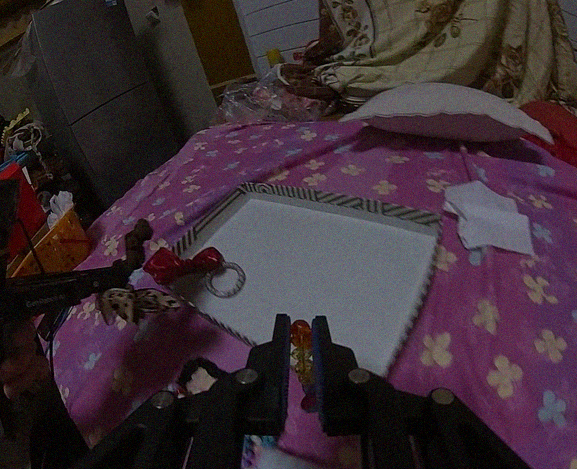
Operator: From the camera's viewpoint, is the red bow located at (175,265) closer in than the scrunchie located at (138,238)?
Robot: no
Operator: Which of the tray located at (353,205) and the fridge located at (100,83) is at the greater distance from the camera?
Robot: the fridge
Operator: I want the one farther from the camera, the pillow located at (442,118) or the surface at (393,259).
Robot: the pillow located at (442,118)
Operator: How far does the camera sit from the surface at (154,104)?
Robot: approximately 1267 millimetres
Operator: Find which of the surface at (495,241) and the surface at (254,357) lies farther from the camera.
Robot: the surface at (495,241)
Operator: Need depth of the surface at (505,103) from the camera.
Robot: approximately 354 millimetres
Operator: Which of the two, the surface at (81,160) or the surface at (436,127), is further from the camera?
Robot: the surface at (81,160)
